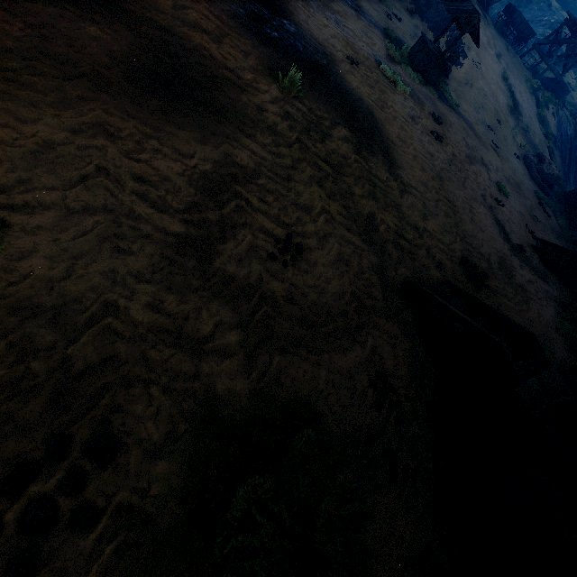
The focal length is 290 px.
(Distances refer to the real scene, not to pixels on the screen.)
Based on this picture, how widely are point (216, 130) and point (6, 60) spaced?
2.03 m

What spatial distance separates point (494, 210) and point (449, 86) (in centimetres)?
949

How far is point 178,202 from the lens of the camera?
3.03 meters

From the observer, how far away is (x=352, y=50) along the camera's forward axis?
8281 millimetres

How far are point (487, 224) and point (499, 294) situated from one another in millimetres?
3005

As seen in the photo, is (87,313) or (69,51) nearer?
(87,313)

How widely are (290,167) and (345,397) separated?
3.32m

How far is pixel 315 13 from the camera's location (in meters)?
7.84

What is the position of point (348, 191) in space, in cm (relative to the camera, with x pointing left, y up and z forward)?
(-103, 167, 498)

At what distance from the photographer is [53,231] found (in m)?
2.33

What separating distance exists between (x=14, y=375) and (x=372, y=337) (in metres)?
3.44

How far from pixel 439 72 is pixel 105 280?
15.1 meters

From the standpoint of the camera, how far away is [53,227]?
7.69ft

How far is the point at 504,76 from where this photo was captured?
66.9ft

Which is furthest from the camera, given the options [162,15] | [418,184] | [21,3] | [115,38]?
[418,184]

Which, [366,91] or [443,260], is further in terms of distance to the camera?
[366,91]

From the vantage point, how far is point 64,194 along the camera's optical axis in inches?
98.0

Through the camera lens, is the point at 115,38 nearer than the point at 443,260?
Yes

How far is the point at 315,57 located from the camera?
6.68 metres

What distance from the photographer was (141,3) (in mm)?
4148

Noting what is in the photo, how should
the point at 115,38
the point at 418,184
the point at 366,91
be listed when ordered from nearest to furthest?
the point at 115,38 → the point at 418,184 → the point at 366,91

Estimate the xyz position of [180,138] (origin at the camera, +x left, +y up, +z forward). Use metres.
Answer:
(1.28, 1.78, 3.42)

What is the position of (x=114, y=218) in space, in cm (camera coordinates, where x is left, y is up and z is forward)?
(157, 63, 261)
